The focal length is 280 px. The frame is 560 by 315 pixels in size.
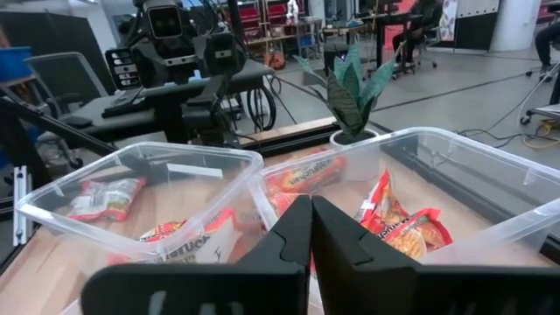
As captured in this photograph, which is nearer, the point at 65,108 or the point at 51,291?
the point at 51,291

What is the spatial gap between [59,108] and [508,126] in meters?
3.99

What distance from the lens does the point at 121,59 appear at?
0.42m

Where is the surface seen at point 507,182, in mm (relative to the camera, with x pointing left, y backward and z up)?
(-237, -295, -24)

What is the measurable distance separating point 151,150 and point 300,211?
1.444 feet

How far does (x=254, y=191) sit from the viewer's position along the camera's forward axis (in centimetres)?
29.8

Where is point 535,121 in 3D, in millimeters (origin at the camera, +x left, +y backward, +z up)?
(-2613, -2905, 401)

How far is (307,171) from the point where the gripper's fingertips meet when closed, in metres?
0.24

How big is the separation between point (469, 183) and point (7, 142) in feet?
2.50

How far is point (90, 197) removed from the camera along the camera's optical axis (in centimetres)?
42.8

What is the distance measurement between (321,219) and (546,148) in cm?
324.7

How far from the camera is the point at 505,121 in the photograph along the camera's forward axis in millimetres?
2996

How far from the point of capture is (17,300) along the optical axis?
0.38m

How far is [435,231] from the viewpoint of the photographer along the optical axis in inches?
11.59

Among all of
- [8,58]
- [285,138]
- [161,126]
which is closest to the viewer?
[285,138]

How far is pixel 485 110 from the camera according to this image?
329.6 cm

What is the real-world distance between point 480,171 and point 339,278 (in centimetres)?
33.3

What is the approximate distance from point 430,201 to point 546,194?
7.54 inches

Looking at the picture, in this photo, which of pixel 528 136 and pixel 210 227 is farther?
pixel 528 136

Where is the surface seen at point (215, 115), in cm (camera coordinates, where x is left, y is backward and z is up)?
(14.2, -60.7, 9.6)

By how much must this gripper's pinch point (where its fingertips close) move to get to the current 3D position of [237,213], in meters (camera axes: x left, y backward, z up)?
(0.062, -0.218, -0.043)

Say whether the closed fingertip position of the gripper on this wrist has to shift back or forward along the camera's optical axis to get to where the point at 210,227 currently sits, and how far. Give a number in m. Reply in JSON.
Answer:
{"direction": "forward", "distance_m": 0.175}

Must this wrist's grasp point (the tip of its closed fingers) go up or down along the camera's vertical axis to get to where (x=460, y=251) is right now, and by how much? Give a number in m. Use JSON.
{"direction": "down", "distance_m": 0.045}

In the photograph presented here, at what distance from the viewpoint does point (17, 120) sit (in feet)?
1.71

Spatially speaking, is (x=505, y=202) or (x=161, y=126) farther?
(x=161, y=126)

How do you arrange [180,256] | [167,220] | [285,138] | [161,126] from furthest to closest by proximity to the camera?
[161,126] > [285,138] > [167,220] > [180,256]

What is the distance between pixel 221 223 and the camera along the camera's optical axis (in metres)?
0.30
